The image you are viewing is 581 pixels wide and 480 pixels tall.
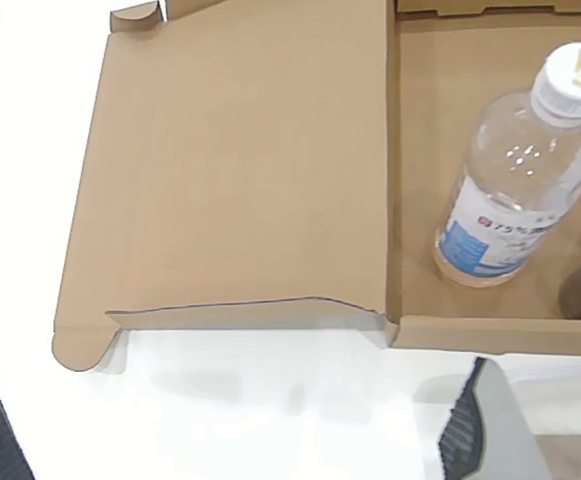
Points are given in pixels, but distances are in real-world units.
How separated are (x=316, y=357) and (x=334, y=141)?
0.158 m

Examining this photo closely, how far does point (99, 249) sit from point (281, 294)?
0.581 feet

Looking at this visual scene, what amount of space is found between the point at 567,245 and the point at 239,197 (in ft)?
0.812

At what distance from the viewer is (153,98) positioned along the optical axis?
477mm

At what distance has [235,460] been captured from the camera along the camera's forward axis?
1.148 feet

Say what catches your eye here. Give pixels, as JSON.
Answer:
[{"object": "clear bottle", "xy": [515, 184]}]

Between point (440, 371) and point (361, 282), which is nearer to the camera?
point (361, 282)

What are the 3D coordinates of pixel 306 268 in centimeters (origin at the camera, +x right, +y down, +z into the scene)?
(1.1, 1.9, 35.0)

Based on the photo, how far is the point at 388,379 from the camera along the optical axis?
1.199ft

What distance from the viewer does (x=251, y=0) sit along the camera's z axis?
0.479 m

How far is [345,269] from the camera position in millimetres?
340

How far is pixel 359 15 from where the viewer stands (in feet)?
1.396

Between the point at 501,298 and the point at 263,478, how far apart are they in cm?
21.9

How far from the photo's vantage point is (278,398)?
36.7 centimetres

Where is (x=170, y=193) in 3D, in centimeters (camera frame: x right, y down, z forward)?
(-10.0, -3.8, 42.5)

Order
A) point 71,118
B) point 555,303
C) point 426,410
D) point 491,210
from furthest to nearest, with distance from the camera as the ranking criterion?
1. point 71,118
2. point 555,303
3. point 426,410
4. point 491,210

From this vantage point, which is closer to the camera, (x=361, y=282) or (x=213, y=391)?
(x=361, y=282)

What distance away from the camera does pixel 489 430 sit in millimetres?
99
